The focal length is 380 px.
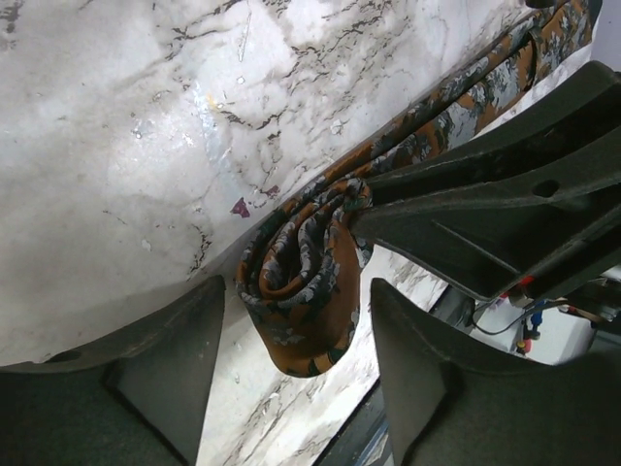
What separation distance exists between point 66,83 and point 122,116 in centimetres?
1.5

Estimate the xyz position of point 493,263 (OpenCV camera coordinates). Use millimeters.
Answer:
(87, 12, 183)

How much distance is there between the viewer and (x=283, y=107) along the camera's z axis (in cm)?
15.0

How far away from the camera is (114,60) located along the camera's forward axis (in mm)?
101

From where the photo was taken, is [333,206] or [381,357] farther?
[333,206]

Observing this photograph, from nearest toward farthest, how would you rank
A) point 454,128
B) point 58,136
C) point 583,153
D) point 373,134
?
point 58,136
point 583,153
point 373,134
point 454,128

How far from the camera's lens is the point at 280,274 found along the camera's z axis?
14.0 cm

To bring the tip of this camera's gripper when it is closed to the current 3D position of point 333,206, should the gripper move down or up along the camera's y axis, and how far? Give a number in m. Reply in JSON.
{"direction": "up", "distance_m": 0.032}

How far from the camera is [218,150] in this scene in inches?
5.29

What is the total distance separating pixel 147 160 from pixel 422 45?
0.166 meters

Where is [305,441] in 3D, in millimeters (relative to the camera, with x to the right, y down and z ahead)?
(-6, 134, 250)

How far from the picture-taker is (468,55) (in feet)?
0.829

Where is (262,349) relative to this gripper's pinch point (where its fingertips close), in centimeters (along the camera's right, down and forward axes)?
(-1.8, 3.6, 3.7)

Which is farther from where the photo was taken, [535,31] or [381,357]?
[535,31]

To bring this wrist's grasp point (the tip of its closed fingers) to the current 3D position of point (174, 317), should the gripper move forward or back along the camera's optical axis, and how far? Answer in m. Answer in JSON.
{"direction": "back", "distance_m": 0.048}

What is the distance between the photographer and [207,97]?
125 millimetres

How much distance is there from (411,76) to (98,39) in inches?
6.40

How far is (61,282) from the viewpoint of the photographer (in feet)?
0.357

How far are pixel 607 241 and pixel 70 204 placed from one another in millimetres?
199

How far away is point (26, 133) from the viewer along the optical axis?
9.2 cm

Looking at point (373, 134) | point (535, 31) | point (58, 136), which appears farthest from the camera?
point (535, 31)

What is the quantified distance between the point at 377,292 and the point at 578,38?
0.444m

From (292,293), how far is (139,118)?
7.2cm

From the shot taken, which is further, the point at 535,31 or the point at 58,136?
the point at 535,31

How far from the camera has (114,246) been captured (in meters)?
0.117

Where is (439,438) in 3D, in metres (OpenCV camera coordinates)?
(0.022, 0.036, 0.067)

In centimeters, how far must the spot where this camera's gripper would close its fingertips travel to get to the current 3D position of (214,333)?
3.6
